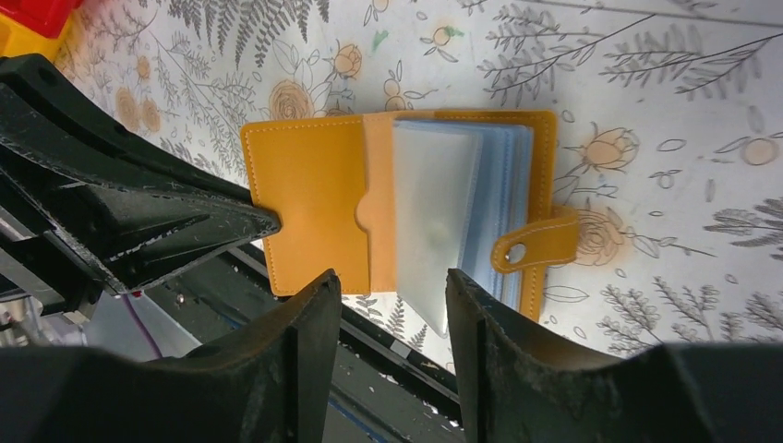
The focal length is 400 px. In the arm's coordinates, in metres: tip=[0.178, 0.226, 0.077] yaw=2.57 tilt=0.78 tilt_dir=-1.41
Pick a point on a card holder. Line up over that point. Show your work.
Card holder: pixel (319, 161)
Where the gripper would land: (447, 239)
Error right in the image ~ -0.066 m
Error up in the image ~ 0.032 m
Image right, in the arm's axes = (cos(yaw), sin(yaw)) = (cos(2.57), sin(2.57)) = (-0.841, 0.541)
Image up, in the arm's axes = (-sin(yaw), cos(yaw)) = (-0.541, -0.841)
Move = error right * image right + error up * image up = -0.066 * (-0.841, 0.541) + 0.032 * (-0.541, -0.841) = (0.038, -0.063) m
Goal = tip + move = (0.178, 0.226) + (0.038, -0.063) = (0.216, 0.163) m
Length of the move = sqrt(0.038**2 + (-0.063)**2) = 0.074 m
Lined up to begin with (within 0.02 m)? 0.074 >= 0.02, so no
